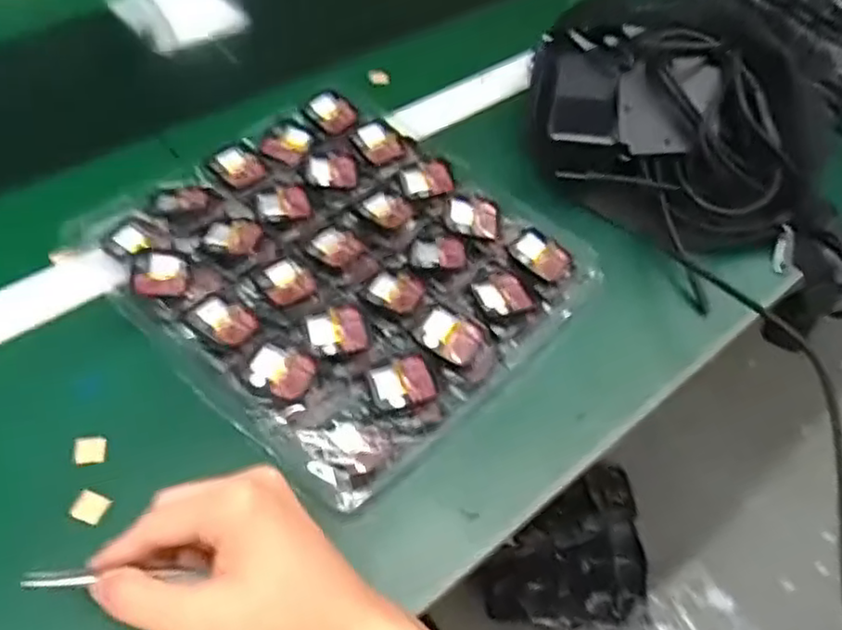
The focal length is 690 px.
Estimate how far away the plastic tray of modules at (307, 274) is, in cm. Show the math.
Endpoints: (222, 148), (466, 413)
Physical span ≈ 25.8 cm
Span in pixels = sqrt((466 - 222)^2 + (413 - 148)^2) = 360 px
Distance from the camera = focal length * physical span / span in pixels = 690 * 25.8 / 360 = 49.5 cm
